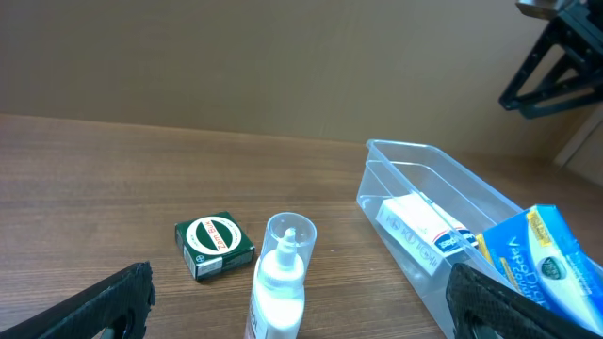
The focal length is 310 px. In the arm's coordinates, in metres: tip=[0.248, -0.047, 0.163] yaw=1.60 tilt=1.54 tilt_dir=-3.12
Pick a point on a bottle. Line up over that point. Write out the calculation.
Bottle: at (277, 302)
Spot straight below the gripper: below the picture
Gap right in the picture: about 0.003 m
Gap up in the picture: about 0.053 m
Picture right, in the arm's axes = (cos(yaw), sin(yaw)) = (cos(1.60), sin(1.60)) = (-0.029, 1.000)
Picture up, in the arm's axes = (-sin(yaw), cos(yaw)) = (-1.000, -0.029)
Move = gap right * picture right + gap up * picture up = 0.003 * (-0.029, 1.000) + 0.053 * (-1.000, -0.029) = (-0.053, 0.001) m
Target = tip + move = (0.248, -0.047) + (-0.053, 0.001) = (0.195, -0.046) m
Length of the move = sqrt((-0.053)^2 + 0.001^2) = 0.053 m
Lined up before moving (within 0.02 m)? 0.053 >= 0.02, so no
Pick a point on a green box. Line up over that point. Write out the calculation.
Green box: at (214, 244)
Spot straight below the gripper: below the picture
Gap right in the picture: about -0.058 m
Gap up in the picture: about 0.171 m
Picture right, in the arm's axes = (cos(yaw), sin(yaw)) = (cos(1.60), sin(1.60)) = (-0.029, 1.000)
Picture up, in the arm's axes = (-sin(yaw), cos(yaw)) = (-1.000, -0.029)
Move = gap right * picture right + gap up * picture up = -0.058 * (-0.029, 1.000) + 0.171 * (-1.000, -0.029) = (-0.169, -0.063) m
Target = tip + move = (0.248, -0.047) + (-0.169, -0.063) = (0.079, -0.110) m
Length of the move = sqrt((-0.169)^2 + (-0.063)^2) = 0.180 m
Lined up before moving (within 0.02 m)? 0.180 >= 0.02, so no
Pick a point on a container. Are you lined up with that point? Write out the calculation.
Container: at (428, 178)
Spot straight below the gripper: below the picture
Gap right in the picture: about 0.236 m
Gap up in the picture: about 0.362 m
Picture right, in the arm's axes = (cos(yaw), sin(yaw)) = (cos(1.60), sin(1.60)) = (-0.029, 1.000)
Picture up, in the arm's axes = (-sin(yaw), cos(yaw)) = (-1.000, -0.029)
Move = gap right * picture right + gap up * picture up = 0.236 * (-0.029, 1.000) + 0.362 * (-1.000, -0.029) = (-0.369, 0.226) m
Target = tip + move = (0.248, -0.047) + (-0.369, 0.226) = (-0.121, 0.179) m
Length of the move = sqrt((-0.369)^2 + 0.226^2) = 0.433 m
Lined up (within 0.02 m)? 0.433 >= 0.02, so no
